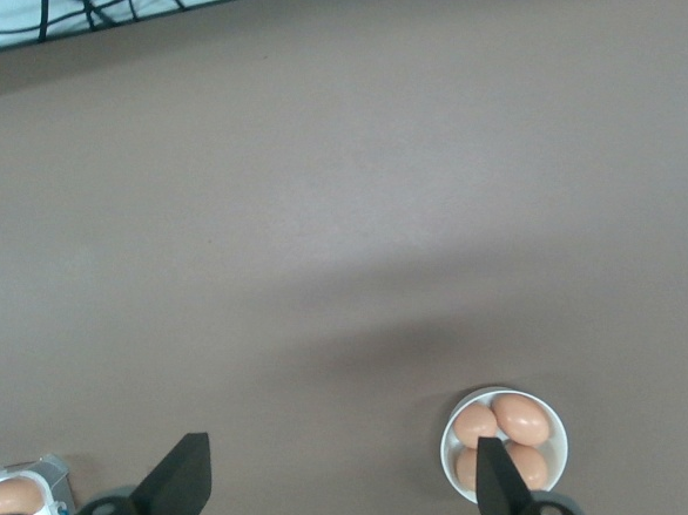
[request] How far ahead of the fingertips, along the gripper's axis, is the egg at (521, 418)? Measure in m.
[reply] Still 0.250 metres.
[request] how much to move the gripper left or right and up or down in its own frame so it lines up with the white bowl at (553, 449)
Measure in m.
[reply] It's 0.186 metres to the right and 0.136 metres down.
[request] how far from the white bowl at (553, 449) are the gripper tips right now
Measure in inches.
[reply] Around 13.7 inches to the white bowl at (553, 449).
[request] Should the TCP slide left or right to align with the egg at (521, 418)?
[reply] The answer is right.
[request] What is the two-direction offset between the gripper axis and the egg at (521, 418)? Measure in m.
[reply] The in-plane displacement from the gripper axis to the egg at (521, 418) amounts to 0.149 metres to the right and 0.098 metres down.
